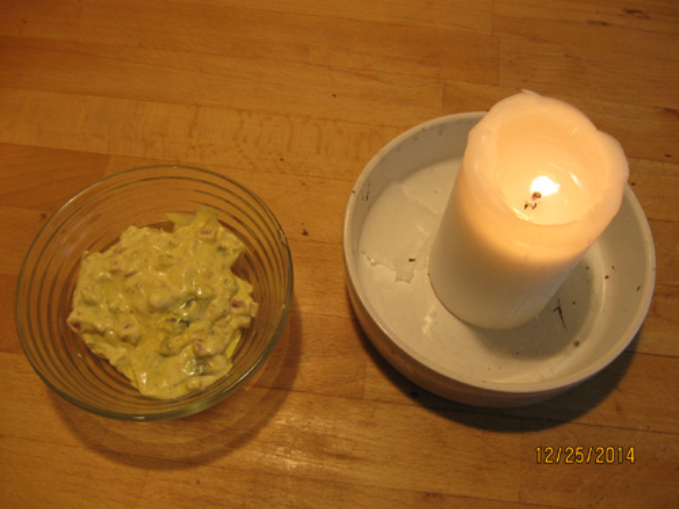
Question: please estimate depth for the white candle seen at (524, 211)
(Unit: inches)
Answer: 17.6

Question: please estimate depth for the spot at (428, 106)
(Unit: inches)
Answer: 22.7

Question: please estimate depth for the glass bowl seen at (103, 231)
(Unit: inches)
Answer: 20.2

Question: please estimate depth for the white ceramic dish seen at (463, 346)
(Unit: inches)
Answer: 19.1

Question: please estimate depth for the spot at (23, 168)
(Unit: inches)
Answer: 21.6

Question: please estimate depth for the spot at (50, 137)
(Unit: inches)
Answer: 22.0

